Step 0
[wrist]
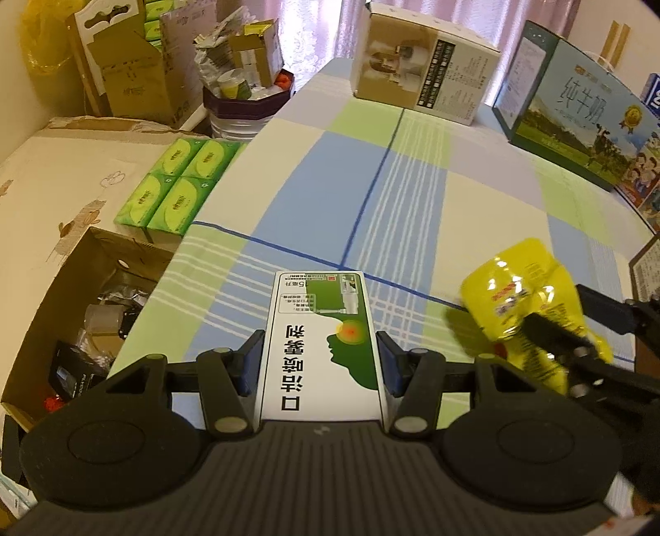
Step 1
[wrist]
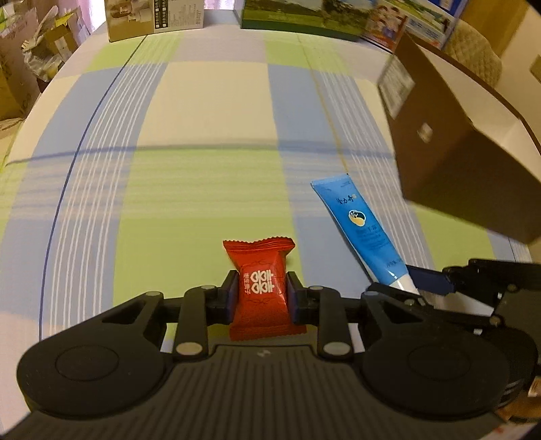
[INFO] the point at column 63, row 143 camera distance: 21 cm
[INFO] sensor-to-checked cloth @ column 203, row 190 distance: 21 cm
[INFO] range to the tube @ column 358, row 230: 21 cm
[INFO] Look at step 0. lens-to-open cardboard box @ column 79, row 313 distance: 40 cm
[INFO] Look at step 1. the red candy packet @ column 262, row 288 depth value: 14 cm
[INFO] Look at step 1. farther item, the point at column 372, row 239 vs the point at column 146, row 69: The point at column 146, row 69
